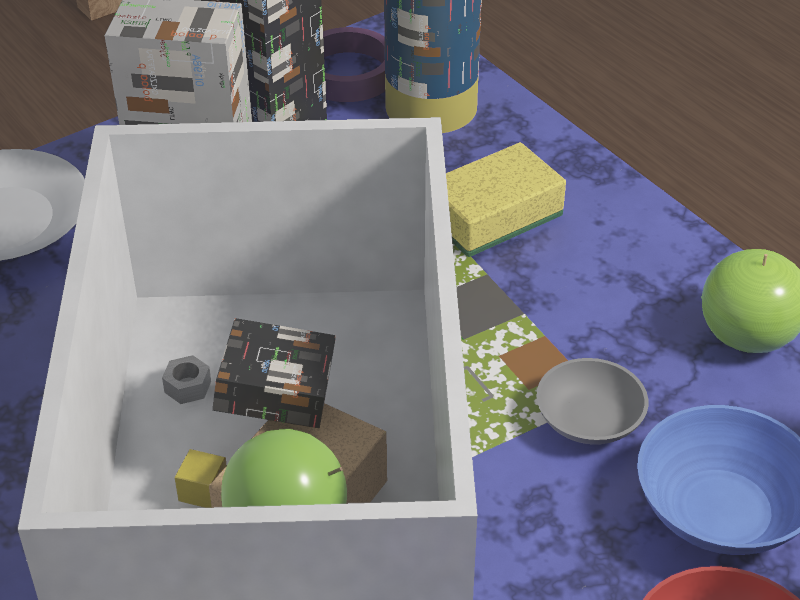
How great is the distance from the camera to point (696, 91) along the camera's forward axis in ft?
8.13

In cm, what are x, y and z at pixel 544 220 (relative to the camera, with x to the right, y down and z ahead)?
(12.6, -6.9, 128.2)

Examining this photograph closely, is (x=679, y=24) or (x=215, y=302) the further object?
(x=679, y=24)

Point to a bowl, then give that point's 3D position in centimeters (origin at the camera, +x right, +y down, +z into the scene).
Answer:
(592, 400), at (14.7, 7.7, 112.8)

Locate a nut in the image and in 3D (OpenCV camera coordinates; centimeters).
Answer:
(188, 387), at (-16.0, 6.6, 111.9)

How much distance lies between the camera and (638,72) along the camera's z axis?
8.265ft

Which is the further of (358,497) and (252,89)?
(252,89)

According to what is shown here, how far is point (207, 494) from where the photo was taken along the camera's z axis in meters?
1.04

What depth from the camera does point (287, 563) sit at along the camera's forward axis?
0.86 metres

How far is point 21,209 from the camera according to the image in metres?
1.30

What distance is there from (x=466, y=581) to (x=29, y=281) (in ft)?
1.74

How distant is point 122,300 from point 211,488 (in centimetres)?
21.0

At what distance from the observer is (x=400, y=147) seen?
111.8cm

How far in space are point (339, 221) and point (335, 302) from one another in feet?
0.26

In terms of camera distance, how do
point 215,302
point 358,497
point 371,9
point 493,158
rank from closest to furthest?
1. point 358,497
2. point 215,302
3. point 493,158
4. point 371,9

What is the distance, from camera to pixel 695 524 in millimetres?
1042

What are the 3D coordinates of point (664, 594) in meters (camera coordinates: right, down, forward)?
(0.173, 0.193, 0.967)

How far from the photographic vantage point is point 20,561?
3.365ft

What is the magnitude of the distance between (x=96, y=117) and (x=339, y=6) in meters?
0.52
